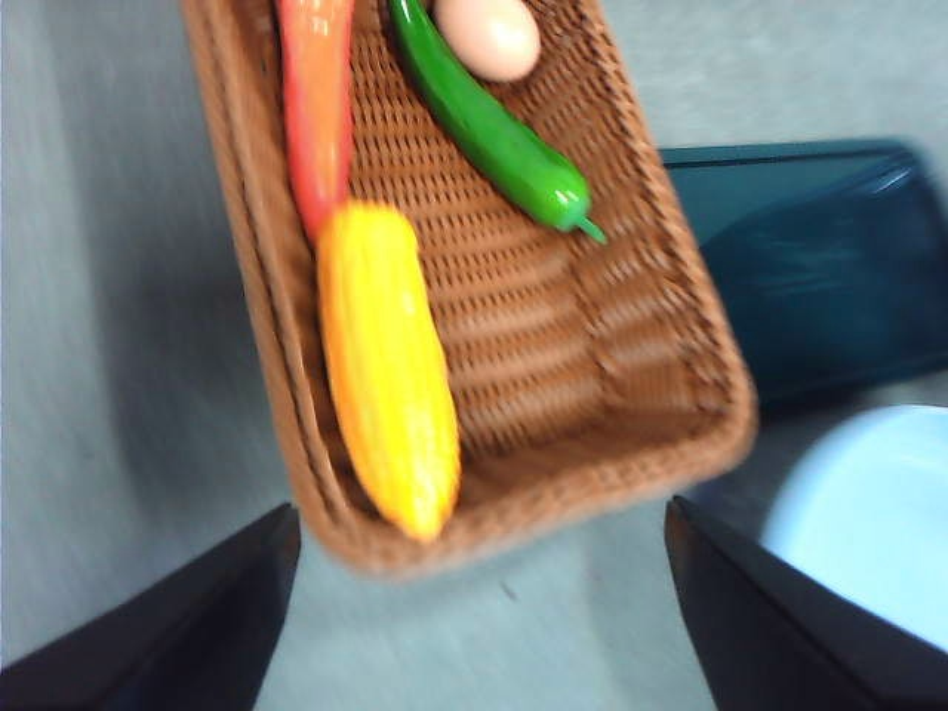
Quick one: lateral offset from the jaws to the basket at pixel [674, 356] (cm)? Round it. 9 centimeters to the right or so.
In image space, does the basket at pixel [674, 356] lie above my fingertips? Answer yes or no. Yes.
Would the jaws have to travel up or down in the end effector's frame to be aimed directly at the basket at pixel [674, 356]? In the gripper frame, pointing straight at the basket at pixel [674, 356] requires the gripper to move down.
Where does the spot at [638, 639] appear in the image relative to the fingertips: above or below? In the image, the spot at [638, 639] is below the fingertips.
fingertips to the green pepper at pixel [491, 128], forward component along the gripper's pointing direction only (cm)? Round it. Around 25 centimeters forward.
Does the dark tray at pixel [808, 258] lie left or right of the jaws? That's right.
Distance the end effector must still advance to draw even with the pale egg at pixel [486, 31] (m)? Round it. 0.27 meters forward.
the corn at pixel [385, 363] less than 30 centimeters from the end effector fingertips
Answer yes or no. Yes
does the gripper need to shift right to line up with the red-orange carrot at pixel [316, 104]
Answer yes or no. No
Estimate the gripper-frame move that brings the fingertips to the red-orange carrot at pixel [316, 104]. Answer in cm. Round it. It's 7 centimeters to the left, 7 centimeters up and 21 centimeters forward in the gripper's frame.
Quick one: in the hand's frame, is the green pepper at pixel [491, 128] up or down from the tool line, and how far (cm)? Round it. The up/down offset of the green pepper at pixel [491, 128] from the tool axis, in gripper coordinates, is 6 centimeters up.
